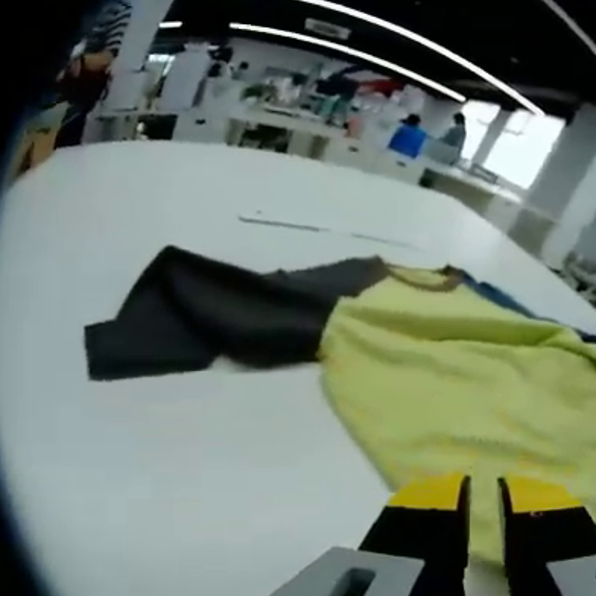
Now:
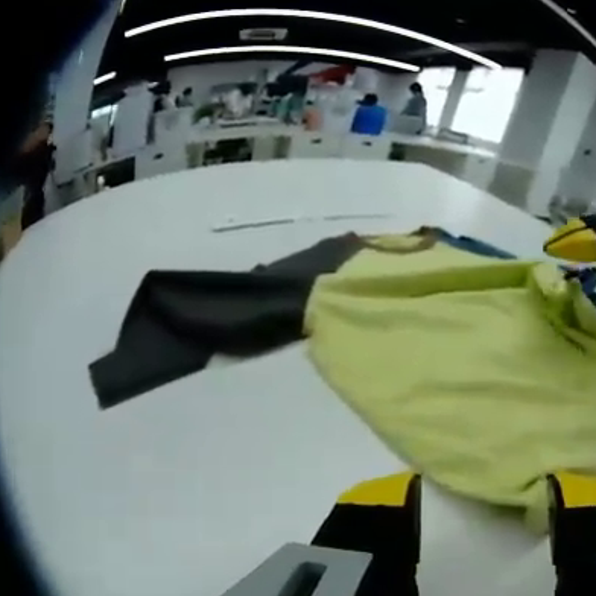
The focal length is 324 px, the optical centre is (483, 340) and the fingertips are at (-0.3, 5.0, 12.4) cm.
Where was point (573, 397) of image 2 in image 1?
[576, 469]
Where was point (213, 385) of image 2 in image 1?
[217, 388]
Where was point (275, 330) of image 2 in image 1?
[289, 346]
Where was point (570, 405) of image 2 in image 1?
[573, 476]
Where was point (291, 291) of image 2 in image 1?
[310, 307]
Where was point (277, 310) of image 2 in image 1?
[293, 325]
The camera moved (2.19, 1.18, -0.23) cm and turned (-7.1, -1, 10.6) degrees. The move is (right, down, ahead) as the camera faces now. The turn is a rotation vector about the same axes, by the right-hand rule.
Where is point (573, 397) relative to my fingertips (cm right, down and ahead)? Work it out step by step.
Same point in image 1: (576, 469)
Lens distortion: too large to triangulate
Depth ~ 26.0 cm
Right of the camera ~ 7.5 cm
Down from the camera ~ 4.7 cm
Offset = (right, down, depth) - fingertips = (7.5, 4.7, 26.0) - (-0.3, 5.0, 12.4) = (7.8, -0.3, 13.6) cm
Is that point where the fingertips would close? no
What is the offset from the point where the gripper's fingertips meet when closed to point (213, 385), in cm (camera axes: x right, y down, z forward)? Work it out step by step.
Same point in image 1: (217, 388)
Lens distortion: too large to triangulate
Depth ~ 16.1 cm
Right of the camera ~ -18.3 cm
Down from the camera ~ 3.0 cm
Offset = (right, down, depth) - fingertips = (-18.3, 3.0, 16.1) - (-0.3, 5.0, 12.4) = (-18.0, -2.0, 3.7) cm
Is that point where the fingertips would close? no
